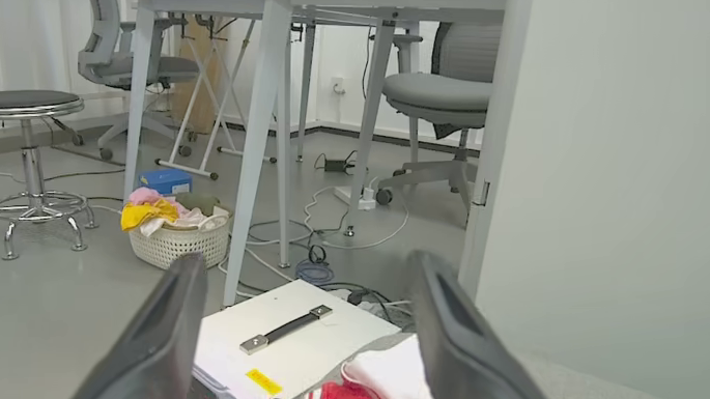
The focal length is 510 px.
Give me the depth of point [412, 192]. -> 2.32 m
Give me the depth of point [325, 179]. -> 2.38 m
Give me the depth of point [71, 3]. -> 2.59 m
